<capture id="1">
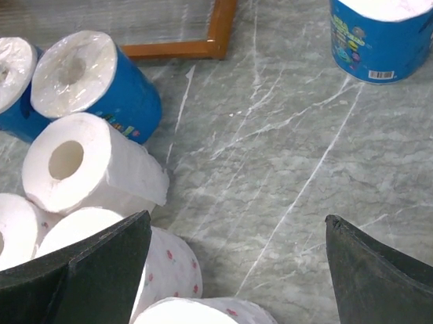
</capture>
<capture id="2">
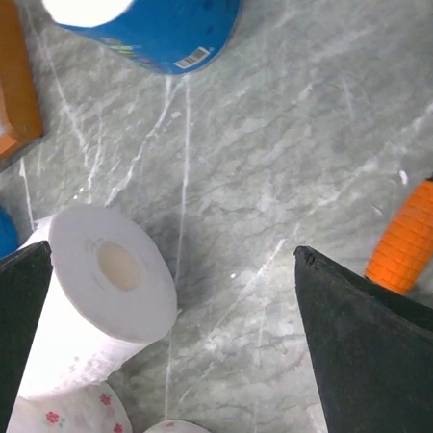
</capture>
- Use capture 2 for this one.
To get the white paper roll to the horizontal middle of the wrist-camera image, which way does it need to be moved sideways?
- right
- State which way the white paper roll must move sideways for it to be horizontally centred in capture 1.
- right
